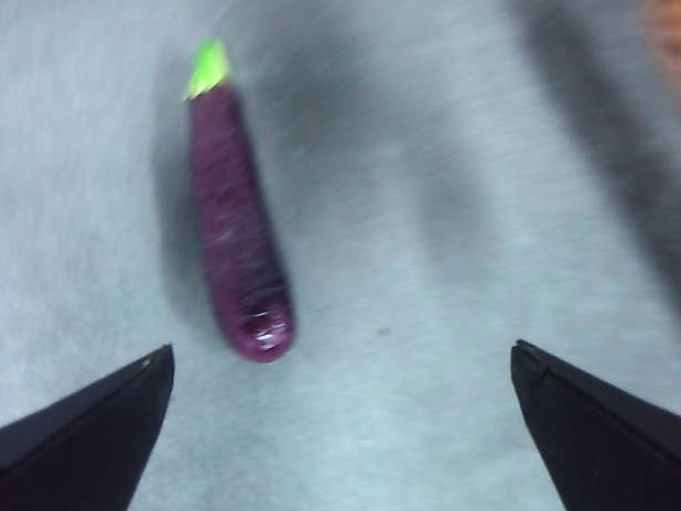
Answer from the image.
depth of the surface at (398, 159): 300 millimetres
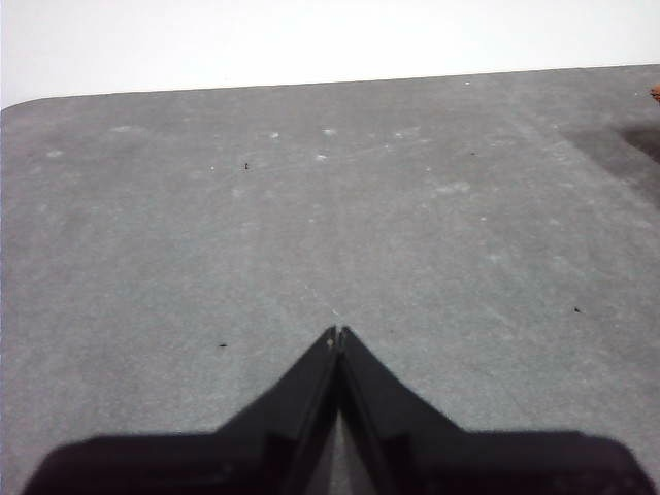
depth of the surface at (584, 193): 415 millimetres
